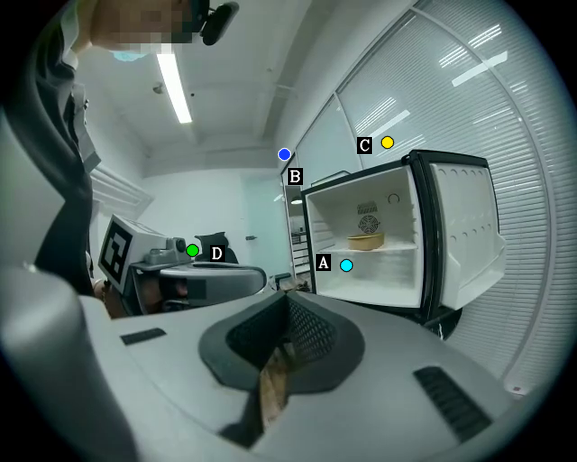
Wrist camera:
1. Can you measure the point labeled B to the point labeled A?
The distance from the point labeled B to the point labeled A is 8.0 feet.
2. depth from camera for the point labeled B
The camera sees the point labeled B at a depth of 8.0 feet.
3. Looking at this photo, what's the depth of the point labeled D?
From the lens, the point labeled D is about 7.1 feet away.
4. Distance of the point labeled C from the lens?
From where the picture was taken, the point labeled C is about 2.4 feet away.
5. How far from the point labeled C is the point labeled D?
distance from the point labeled D to the point labeled C is roughly 9.9 feet
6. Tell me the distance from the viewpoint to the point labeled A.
The point labeled A lies at roughly 2.1 feet from the camera.
